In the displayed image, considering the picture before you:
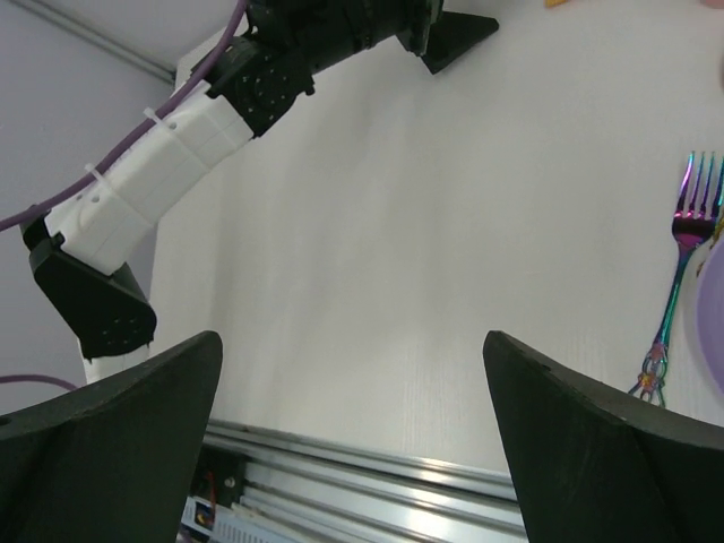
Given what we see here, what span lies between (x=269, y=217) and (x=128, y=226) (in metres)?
0.282

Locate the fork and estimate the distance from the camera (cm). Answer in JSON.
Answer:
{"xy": [679, 283], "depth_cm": 32.5}

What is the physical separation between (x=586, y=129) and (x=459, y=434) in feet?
0.978

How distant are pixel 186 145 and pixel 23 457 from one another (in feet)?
1.127

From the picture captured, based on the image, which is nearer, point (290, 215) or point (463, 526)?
point (463, 526)

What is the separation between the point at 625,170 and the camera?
361 millimetres

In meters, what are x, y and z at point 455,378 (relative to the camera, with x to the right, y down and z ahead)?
(0.090, 0.099, 0.425)

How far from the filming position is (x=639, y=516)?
0.068 metres

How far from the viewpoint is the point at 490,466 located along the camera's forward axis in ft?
1.286

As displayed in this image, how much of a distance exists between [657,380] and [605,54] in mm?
279

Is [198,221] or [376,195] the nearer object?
[376,195]

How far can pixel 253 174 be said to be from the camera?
685 millimetres

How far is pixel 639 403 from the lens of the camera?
0.087m

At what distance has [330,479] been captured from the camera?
498mm

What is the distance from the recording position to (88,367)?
0.424m

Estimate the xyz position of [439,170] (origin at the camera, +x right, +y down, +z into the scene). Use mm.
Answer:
(83, -112, 473)

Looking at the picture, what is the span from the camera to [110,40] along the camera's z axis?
2.876ft

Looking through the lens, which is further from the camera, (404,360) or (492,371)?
(404,360)
